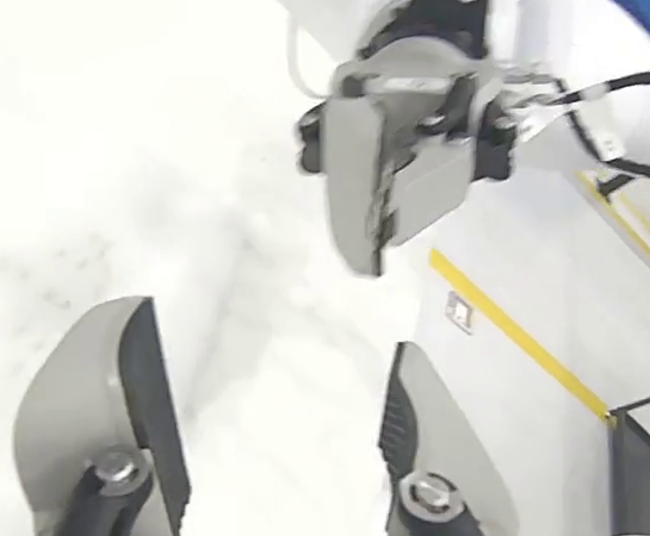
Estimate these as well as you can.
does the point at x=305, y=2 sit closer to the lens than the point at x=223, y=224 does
no
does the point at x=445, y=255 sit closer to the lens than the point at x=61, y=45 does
no
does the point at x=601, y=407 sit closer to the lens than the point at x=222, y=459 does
no
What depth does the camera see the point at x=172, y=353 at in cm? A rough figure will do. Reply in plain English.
The point at x=172, y=353 appears at a camera distance of 35 cm.
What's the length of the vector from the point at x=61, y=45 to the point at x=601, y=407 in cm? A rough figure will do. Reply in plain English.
The vector from the point at x=61, y=45 to the point at x=601, y=407 has a length of 246 cm.
